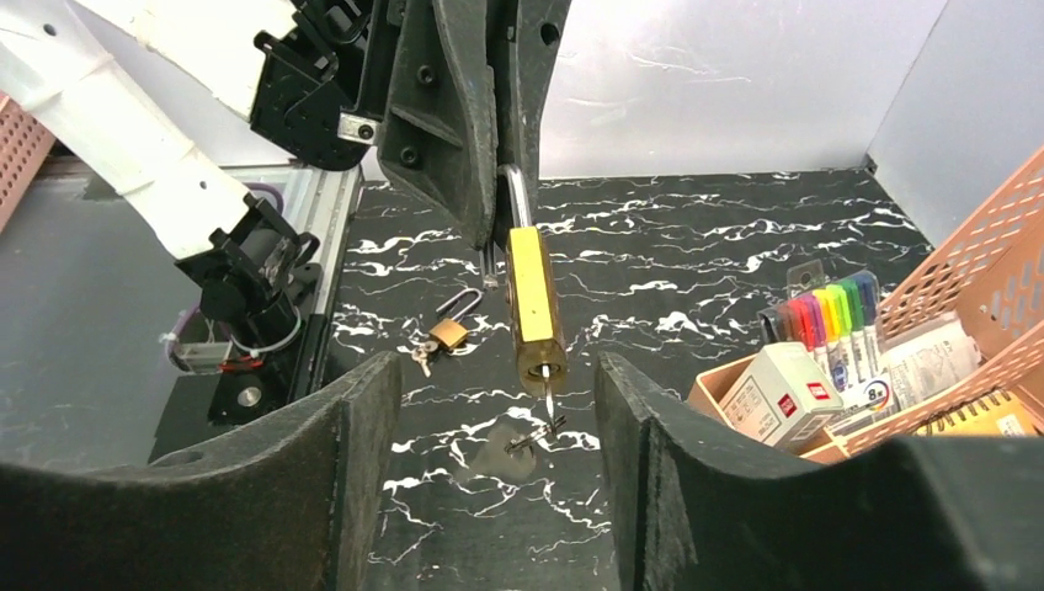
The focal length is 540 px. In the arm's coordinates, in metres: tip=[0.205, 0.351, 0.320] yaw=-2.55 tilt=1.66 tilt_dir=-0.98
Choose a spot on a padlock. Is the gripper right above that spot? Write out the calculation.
Padlock: pixel (447, 333)
Spot straight below the gripper: below the image
Error right in the image ≈ -0.057 m
Error up in the image ≈ 0.259 m
Image right, in the arm's axes = (cos(yaw), sin(yaw)) = (cos(-2.55), sin(-2.55)) = (-0.830, -0.558)
Image up, in the arm's axes = (-sin(yaw), cos(yaw)) = (0.558, -0.830)
Move = error right × image right + error up × image up = -0.057 × (-0.830, -0.558) + 0.259 × (0.558, -0.830) = (0.192, -0.183) m
Target = tip + move = (0.205, 0.351) + (0.192, -0.183) = (0.397, 0.168) m
Length of the move = √(0.192² + (-0.183)²) = 0.265 m
Lined up (within 0.02 m)? 0.265 ≥ 0.02, so no
